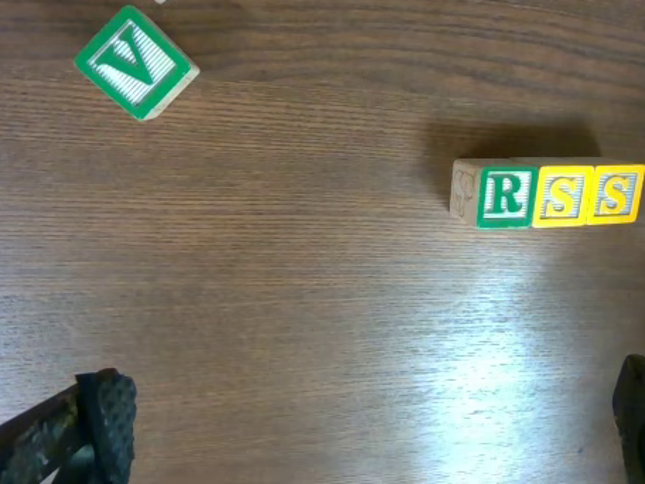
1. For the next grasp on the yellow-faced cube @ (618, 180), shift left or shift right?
Right, I think.
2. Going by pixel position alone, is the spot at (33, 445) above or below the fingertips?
The spot at (33, 445) appears below the fingertips in the frame.
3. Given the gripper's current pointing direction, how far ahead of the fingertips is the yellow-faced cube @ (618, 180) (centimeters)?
About 14.6 cm along the axis.
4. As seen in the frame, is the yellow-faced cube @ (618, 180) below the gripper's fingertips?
No.
